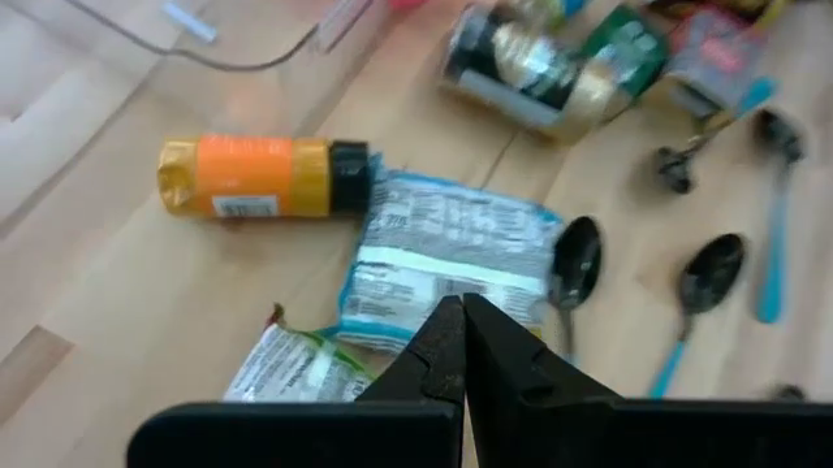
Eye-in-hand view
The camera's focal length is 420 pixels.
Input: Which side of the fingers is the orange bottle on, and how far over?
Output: left 9.8 cm
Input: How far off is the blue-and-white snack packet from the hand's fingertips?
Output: 14.2 cm
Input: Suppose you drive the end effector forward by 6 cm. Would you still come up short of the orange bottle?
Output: yes
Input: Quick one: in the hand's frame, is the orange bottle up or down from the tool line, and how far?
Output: up 0.7 cm
